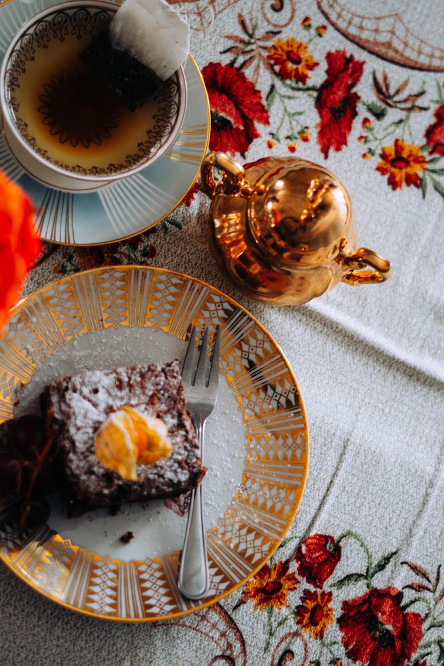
How far does the dark grape near (28,436) sit from the fork near (199,414) in cm?
about 9.7 cm
If I drew a straight line from the shiny gold teapot lid near (298,212) to the slice of chocolate cake near (95,410), how long would it be in cm?
about 15.1 cm
Estimate the distance that separates the gold teapot near (284,229) and the spot at pixel (361,136). Report lengths in cm.
about 13.7 cm
need distance the spot at pixel (228,473) to the spot at pixel (291,4)
Report lengths in cm.
about 29.7 cm
Okay, the slice of chocolate cake near (95,410) versus the spot at pixel (361,136): which one's closer to the camera?
the slice of chocolate cake near (95,410)
